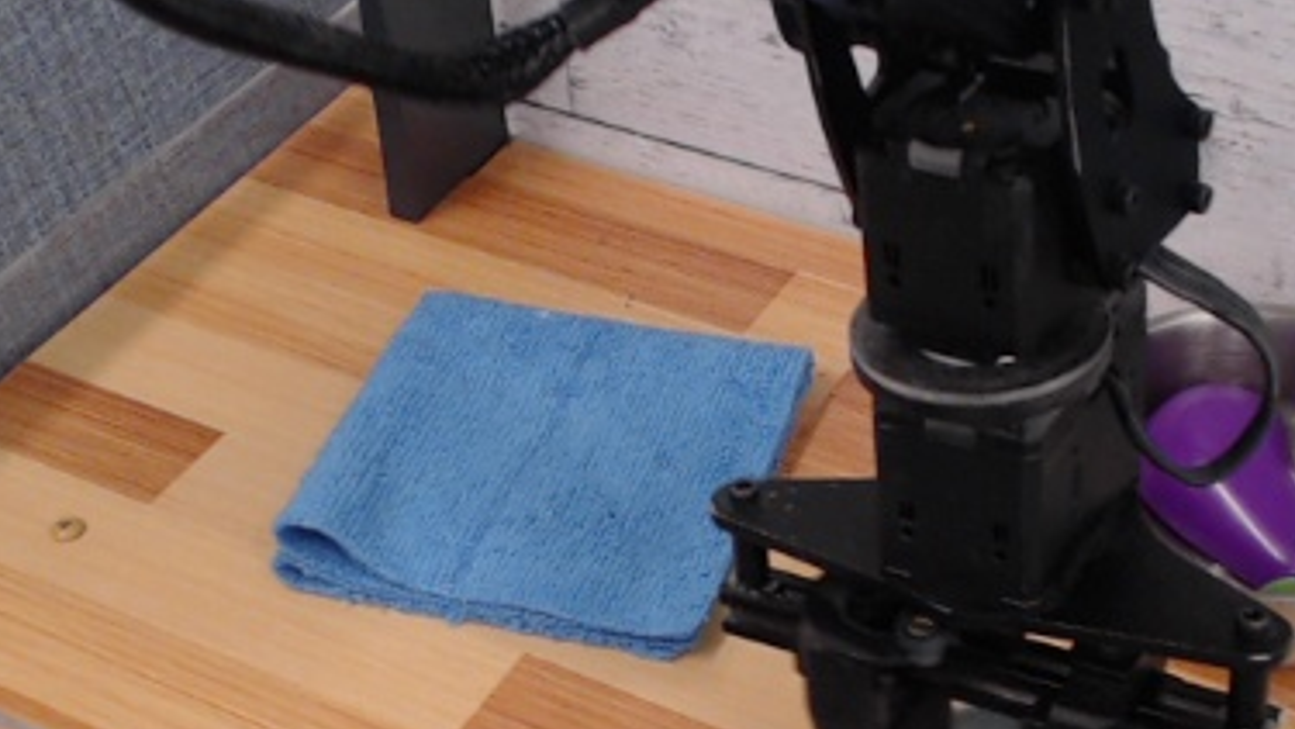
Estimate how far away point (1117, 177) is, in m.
0.30
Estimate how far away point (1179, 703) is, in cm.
34.4
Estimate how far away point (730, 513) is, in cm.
36.5
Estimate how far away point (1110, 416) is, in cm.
34.3
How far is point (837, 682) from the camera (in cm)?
36.2
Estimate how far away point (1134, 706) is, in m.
0.34
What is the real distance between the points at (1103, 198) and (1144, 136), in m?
0.01
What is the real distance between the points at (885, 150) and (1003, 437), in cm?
4.7
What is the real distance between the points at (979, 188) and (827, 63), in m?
0.03
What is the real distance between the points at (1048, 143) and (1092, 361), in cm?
3.5
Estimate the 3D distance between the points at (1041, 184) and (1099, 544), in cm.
7.6
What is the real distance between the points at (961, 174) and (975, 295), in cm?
1.9
